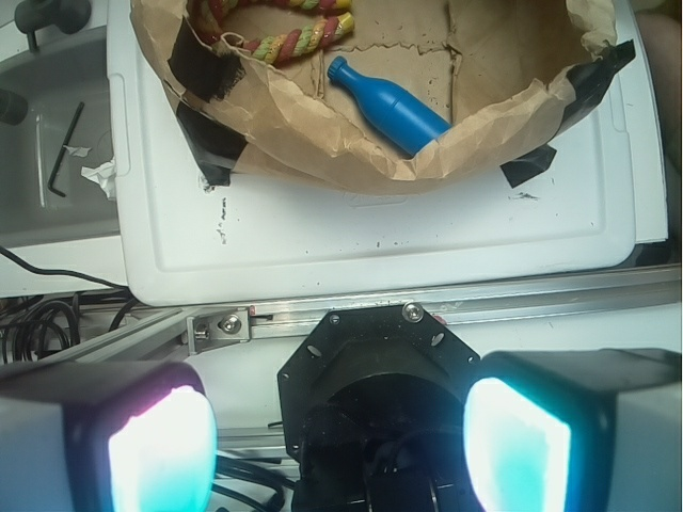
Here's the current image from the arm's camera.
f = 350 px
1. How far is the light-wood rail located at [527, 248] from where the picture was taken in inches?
Light-wood rail not visible.
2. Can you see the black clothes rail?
No.
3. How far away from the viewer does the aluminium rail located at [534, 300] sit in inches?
11.1
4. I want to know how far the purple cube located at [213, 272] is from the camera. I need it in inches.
Not in view.
